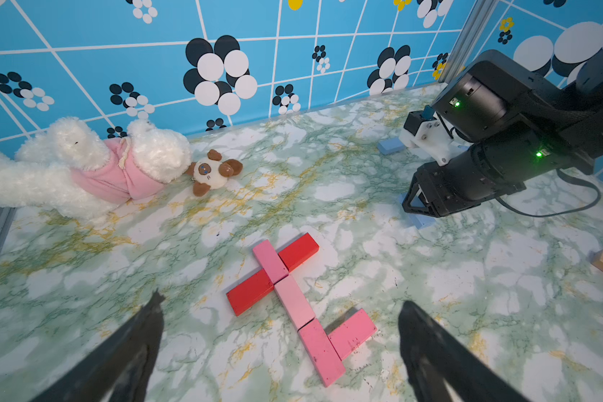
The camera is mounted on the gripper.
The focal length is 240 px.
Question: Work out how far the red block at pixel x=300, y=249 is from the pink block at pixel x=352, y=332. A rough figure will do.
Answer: Estimated: 0.12 m.

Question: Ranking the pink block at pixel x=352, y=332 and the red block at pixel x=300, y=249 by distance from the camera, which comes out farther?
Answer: That's the red block.

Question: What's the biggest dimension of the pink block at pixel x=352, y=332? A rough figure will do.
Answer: I'd put the pink block at pixel x=352, y=332 at 0.06 m.

